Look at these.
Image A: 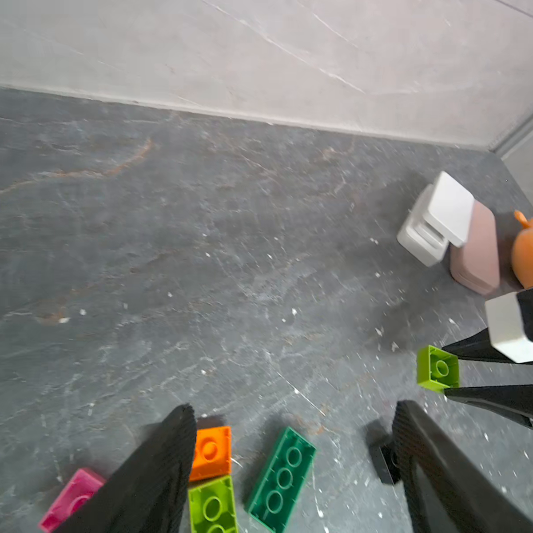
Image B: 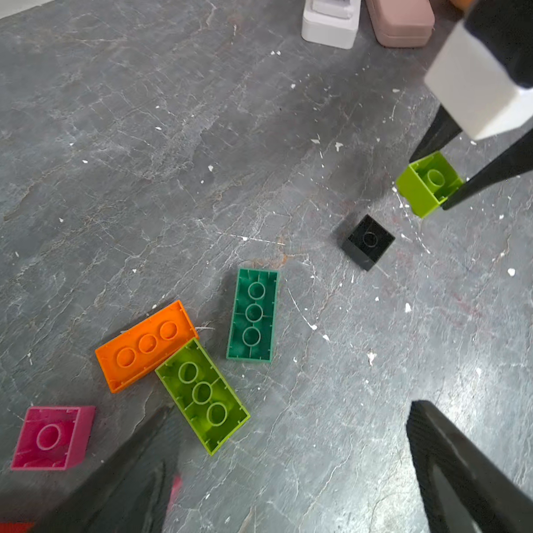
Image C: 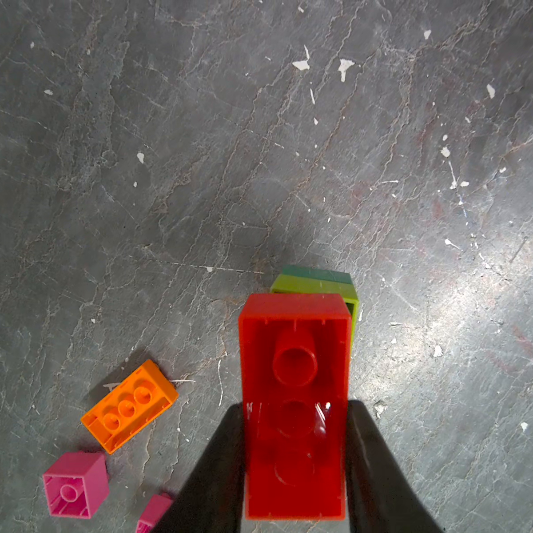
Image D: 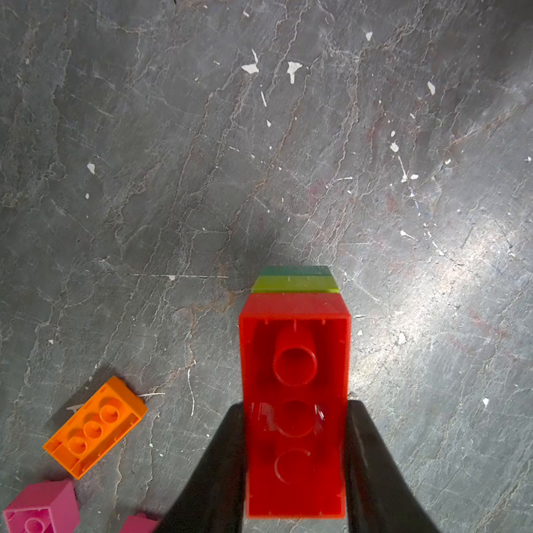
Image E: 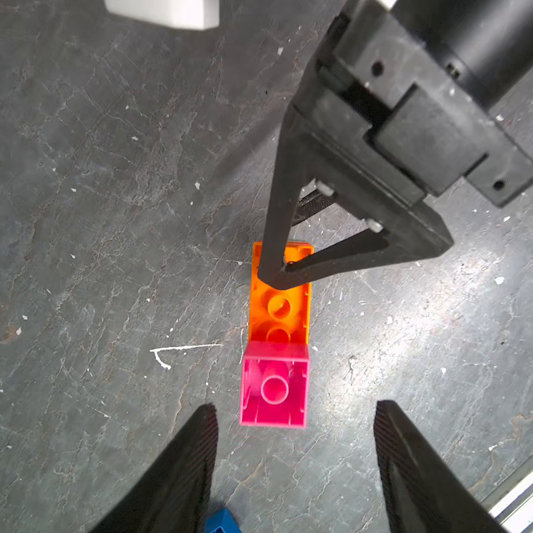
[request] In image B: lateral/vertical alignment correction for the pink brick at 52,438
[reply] 0.154 m to the left / 0.093 m down.
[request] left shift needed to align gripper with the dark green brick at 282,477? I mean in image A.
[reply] Yes.
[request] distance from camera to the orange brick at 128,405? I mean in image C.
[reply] About 0.207 m.
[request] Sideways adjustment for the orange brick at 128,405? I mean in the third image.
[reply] 0.116 m to the left.
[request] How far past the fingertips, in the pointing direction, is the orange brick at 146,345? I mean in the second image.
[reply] About 0.105 m.
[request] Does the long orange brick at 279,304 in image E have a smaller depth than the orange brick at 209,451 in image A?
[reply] Yes.
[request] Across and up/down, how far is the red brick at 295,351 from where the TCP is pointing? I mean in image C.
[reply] 0.000 m to the left / 0.030 m up.
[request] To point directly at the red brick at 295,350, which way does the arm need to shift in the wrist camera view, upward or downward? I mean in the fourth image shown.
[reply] Up.
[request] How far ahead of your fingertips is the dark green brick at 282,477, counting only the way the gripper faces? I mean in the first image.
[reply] About 0.081 m.
